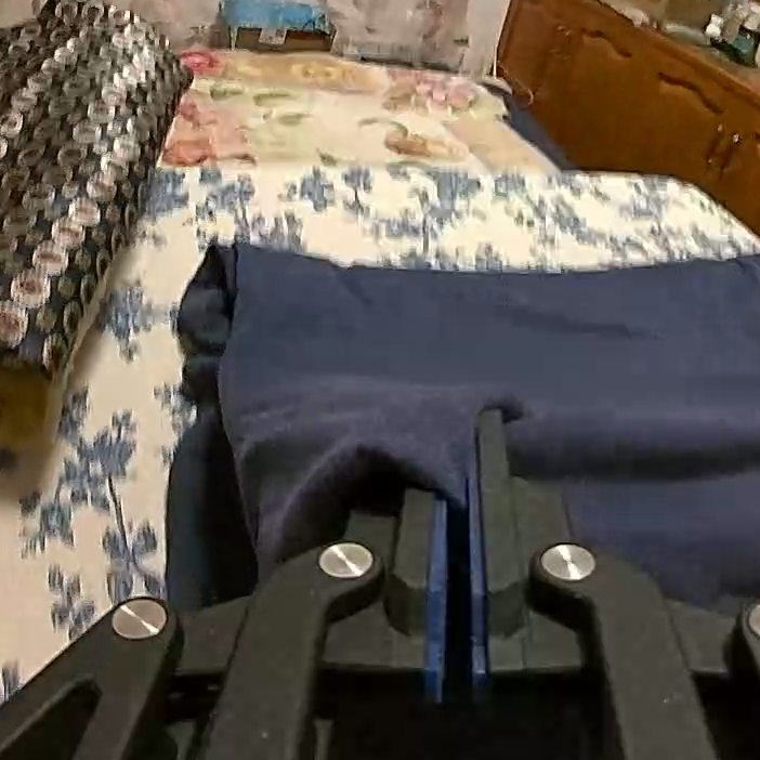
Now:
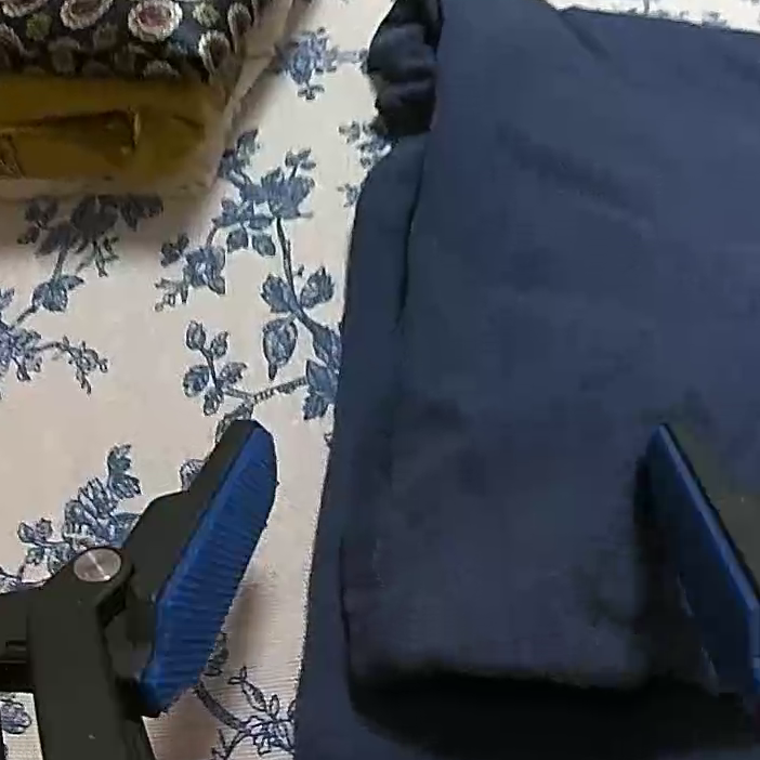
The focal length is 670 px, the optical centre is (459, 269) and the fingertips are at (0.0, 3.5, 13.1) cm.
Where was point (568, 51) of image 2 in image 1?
[348, 311]
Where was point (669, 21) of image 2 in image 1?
[443, 268]
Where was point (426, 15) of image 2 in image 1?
[224, 281]
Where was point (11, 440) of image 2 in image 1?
out of view
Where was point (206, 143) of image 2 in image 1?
[48, 414]
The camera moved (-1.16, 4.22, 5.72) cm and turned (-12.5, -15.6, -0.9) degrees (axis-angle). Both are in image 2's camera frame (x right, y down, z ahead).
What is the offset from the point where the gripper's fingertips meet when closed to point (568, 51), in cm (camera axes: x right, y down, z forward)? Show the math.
Same point in image 1: (348, 311)
Lens distortion: too large to triangulate
Estimated depth ≈ 24.5 cm
Right of the camera ≈ 4.2 cm
Down from the camera ≈ -8.4 cm
From the fingertips = (right, down, depth) - fingertips = (4.2, -8.4, 24.5) - (0.0, 3.5, 13.1) = (4.2, -11.9, 11.4) cm
Is that point where the fingertips would close? no
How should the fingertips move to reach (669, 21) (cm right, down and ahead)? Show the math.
Same point in image 1: (443, 268)
Lens distortion: too large to triangulate
Estimated depth ≈ 30.3 cm
Right of the camera ≈ 10.4 cm
Down from the camera ≈ -12.3 cm
From the fingertips = (right, down, depth) - fingertips = (10.4, -12.3, 30.3) - (0.0, 3.5, 13.1) = (10.4, -15.8, 17.2) cm
Is that point where the fingertips would close? no
